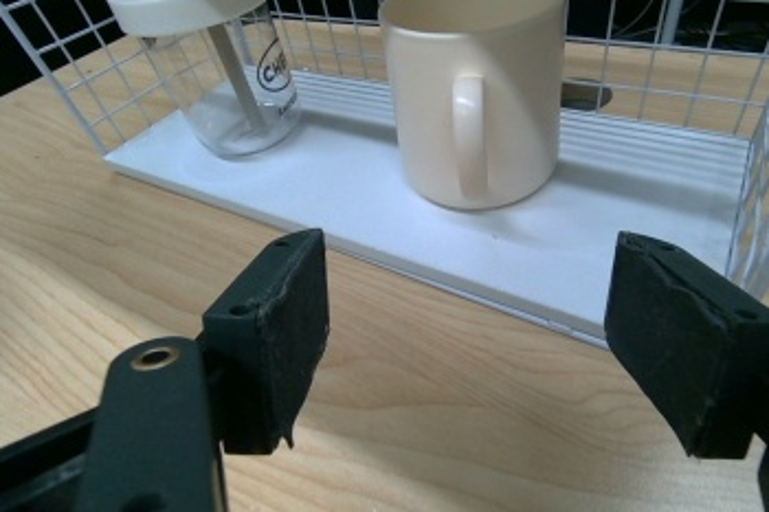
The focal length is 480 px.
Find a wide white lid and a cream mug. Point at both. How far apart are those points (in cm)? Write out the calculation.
Wide white lid: pixel (157, 9), depth ~ 23.1 cm
Cream mug: pixel (471, 34), depth ~ 18.2 cm
Gap in the image plane ~ 15.2 cm
Depth gap = 23.1 - 18.2 = 4.9 cm
Straight-line distance = sqrt(gap in the image plane**2 + depth gap**2) = sqrt(15.2**2 + 4.9**2) = 16.0 cm
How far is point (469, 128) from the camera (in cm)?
18.2
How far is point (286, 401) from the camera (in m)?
0.08
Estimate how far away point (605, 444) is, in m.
0.17
